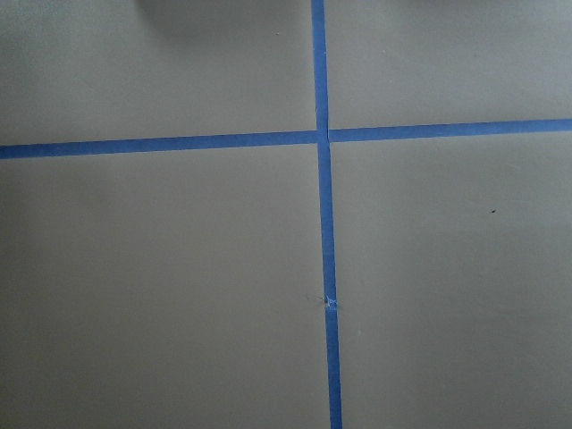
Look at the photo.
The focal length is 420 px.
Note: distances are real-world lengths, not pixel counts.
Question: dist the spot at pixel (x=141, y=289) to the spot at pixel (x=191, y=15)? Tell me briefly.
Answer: About 21.3 centimetres, straight-line.

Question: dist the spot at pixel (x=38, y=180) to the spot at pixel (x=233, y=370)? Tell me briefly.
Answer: About 21.2 centimetres, straight-line.

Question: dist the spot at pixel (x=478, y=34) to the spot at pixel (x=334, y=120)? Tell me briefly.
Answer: About 13.0 centimetres, straight-line.

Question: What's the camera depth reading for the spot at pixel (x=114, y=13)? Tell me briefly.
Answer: Roughly 30.9 centimetres from the viewpoint.

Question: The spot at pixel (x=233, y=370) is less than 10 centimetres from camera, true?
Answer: no

